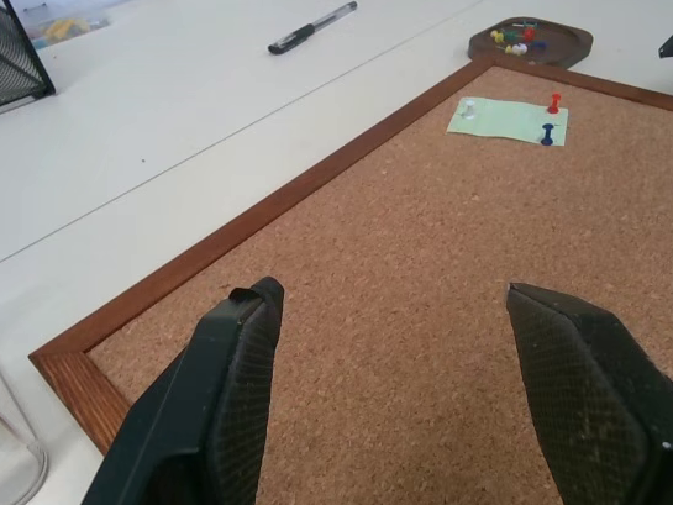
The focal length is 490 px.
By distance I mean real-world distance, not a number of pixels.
The distance of point 529,321 from point 331,93 is about 34.3 centimeters.
Point 658,231 is at a depth of 23.5 centimeters.
Looking at point 57,37 and point 331,93, what sits nearer the lens is point 331,93.
